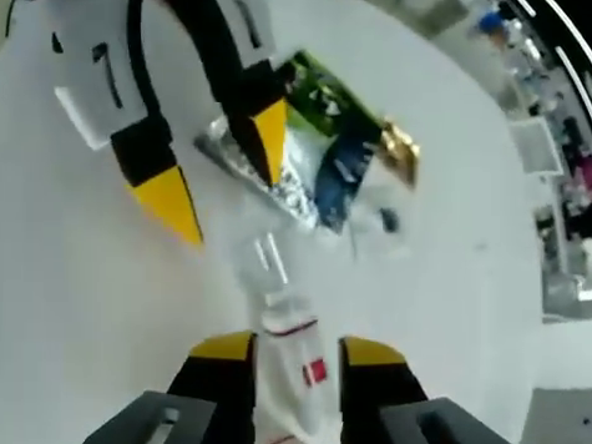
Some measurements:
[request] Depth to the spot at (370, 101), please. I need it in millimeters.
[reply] about 254 millimeters
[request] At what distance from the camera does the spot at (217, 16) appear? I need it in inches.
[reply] about 3.2 inches
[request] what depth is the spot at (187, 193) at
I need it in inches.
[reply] about 4.1 inches
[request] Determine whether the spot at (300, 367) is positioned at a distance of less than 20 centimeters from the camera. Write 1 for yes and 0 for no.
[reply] 1
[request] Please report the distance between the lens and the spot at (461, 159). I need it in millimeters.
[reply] about 342 millimeters
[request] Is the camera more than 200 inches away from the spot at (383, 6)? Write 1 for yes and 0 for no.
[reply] 0
